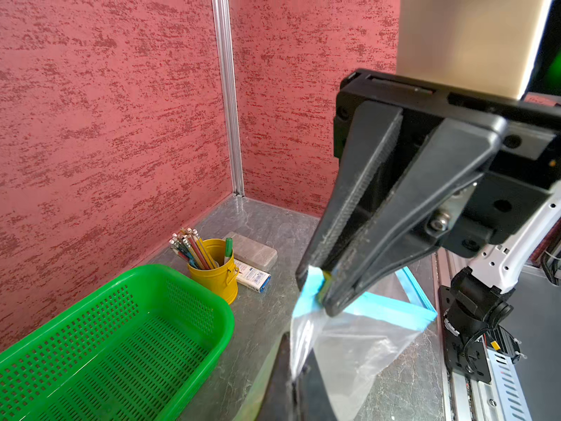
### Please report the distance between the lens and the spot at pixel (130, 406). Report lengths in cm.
38.9 cm

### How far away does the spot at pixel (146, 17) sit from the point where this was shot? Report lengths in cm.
53.9 cm

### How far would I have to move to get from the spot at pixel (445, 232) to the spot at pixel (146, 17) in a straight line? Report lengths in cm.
70.3 cm

